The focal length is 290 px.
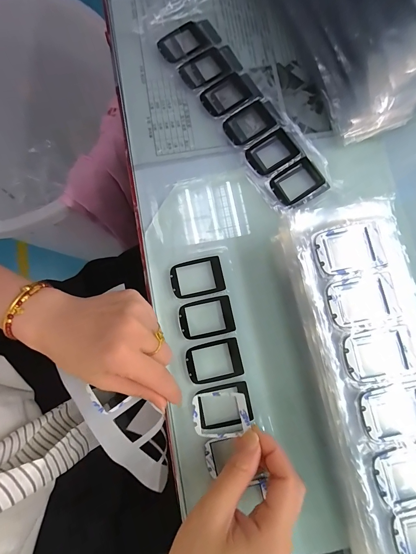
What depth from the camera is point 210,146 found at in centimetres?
31.1

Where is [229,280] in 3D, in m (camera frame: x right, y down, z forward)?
(0.021, 0.003, 0.285)

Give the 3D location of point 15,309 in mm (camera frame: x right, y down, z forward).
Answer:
(-156, 26, 233)

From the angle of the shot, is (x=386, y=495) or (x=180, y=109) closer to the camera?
(x=386, y=495)

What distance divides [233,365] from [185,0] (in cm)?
40.8

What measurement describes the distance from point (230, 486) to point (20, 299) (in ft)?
0.709

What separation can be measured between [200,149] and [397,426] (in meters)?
0.304

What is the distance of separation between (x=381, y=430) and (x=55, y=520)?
37.1 cm

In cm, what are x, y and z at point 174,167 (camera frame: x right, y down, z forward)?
(-3.6, -11.8, 31.0)

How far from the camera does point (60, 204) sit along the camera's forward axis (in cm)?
49.7

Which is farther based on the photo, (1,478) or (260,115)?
(260,115)

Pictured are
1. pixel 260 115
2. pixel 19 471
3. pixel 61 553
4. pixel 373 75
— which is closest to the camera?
pixel 19 471

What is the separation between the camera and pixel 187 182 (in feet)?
1.010

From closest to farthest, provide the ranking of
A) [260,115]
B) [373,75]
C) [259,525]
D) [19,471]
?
[259,525] < [19,471] < [373,75] < [260,115]

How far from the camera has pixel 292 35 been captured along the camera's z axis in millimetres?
326

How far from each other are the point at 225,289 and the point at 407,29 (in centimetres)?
25.1

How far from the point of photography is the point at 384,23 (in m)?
0.232

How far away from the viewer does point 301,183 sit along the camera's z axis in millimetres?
300

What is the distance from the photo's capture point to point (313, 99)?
326 millimetres

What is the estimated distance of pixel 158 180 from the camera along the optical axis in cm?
30.7

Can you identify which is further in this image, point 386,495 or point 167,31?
point 167,31

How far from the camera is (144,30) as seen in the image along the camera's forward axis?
1.065 ft

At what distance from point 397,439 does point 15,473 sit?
0.895 feet
